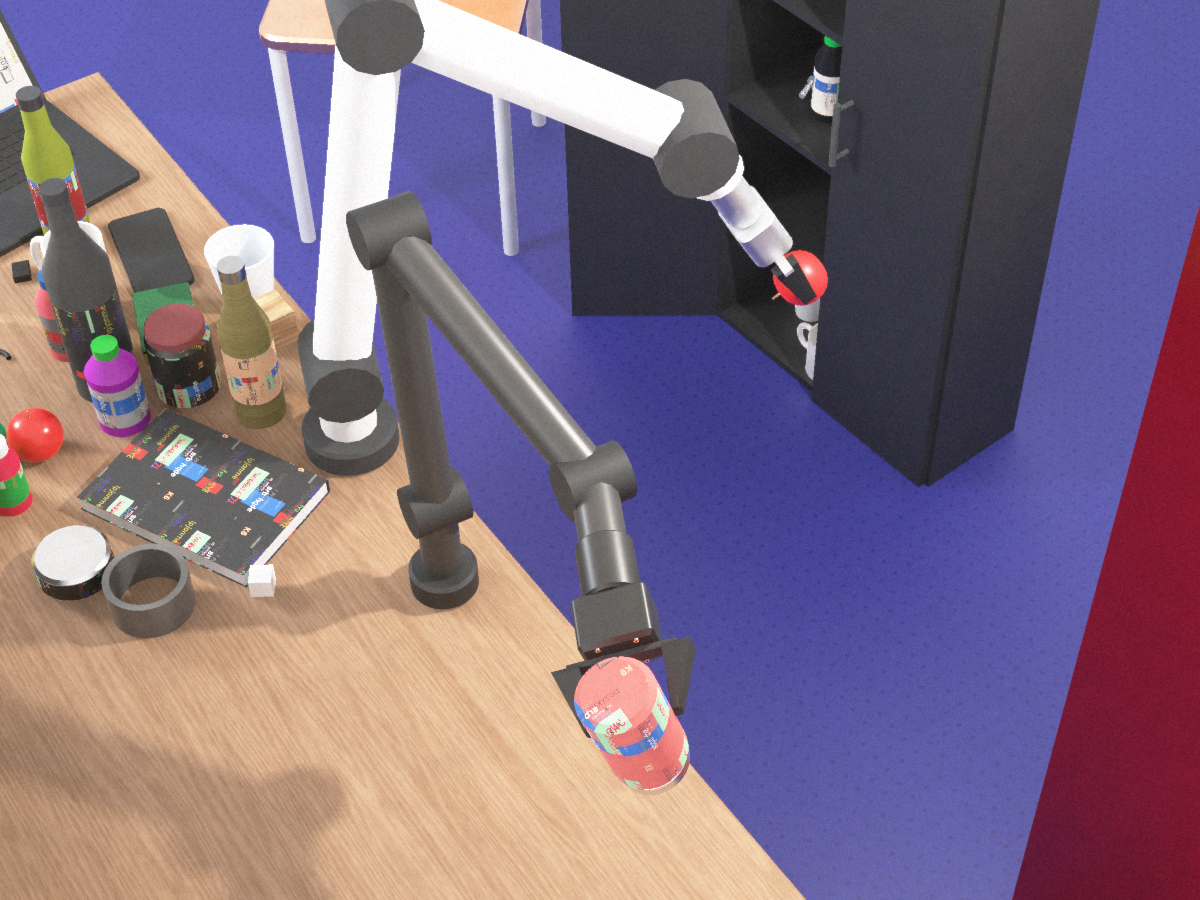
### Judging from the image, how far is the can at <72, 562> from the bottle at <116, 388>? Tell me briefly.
They're about 0.7 feet apart.

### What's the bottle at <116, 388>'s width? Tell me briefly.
0.2 feet wide.

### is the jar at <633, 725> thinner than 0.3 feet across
Yes.

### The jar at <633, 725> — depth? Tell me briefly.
5.1 feet.

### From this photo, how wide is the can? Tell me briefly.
I'd say 0.3 feet.

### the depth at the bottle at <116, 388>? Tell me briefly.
Somewhere near 7.3 feet.

